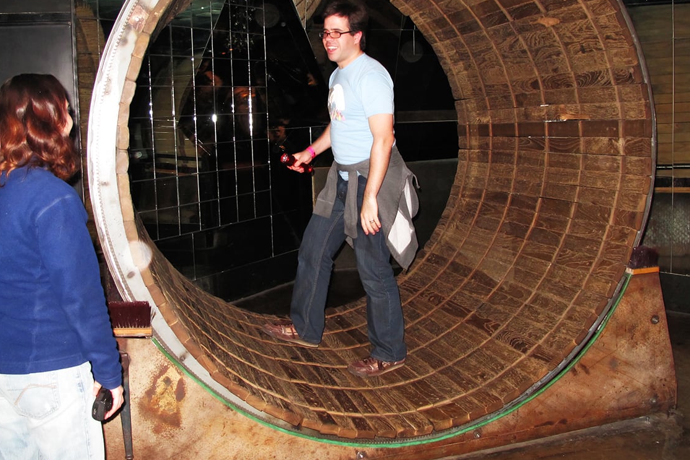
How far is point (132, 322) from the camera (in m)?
2.336
